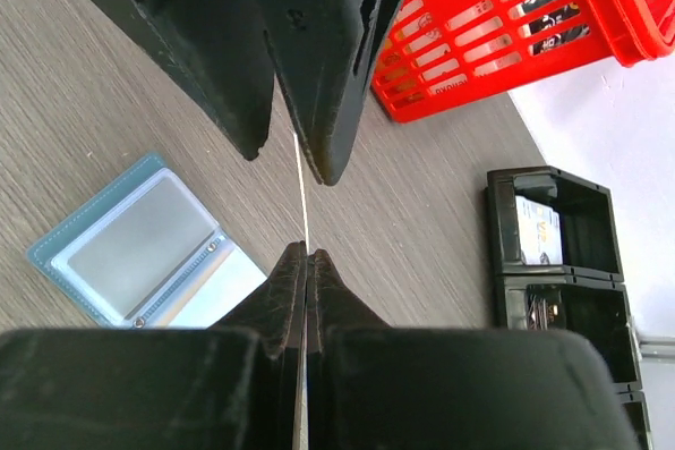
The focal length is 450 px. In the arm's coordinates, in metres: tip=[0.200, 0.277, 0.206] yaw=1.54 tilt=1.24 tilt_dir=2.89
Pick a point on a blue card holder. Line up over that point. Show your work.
Blue card holder: pixel (143, 259)
Where the gripper would land: (163, 297)
Offset right in the picture ≈ -0.017 m
Offset up in the picture ≈ 0.024 m
Picture right, in the arm's axes = (cos(yaw), sin(yaw)) = (cos(1.54), sin(1.54)) = (0.031, 1.000)
Picture up, in the arm's axes = (-sin(yaw), cos(yaw)) = (-1.000, 0.031)
Move = offset right * picture right + offset up * picture up = -0.017 * (0.031, 1.000) + 0.024 * (-1.000, 0.031) = (-0.025, -0.016) m
Target = tip + move = (0.200, 0.277) + (-0.025, -0.016) = (0.175, 0.261) m
Distance to move = sqrt((-0.025)^2 + (-0.016)^2) = 0.030 m
Lined up before the move (within 0.02 m)? 0.030 >= 0.02, so no
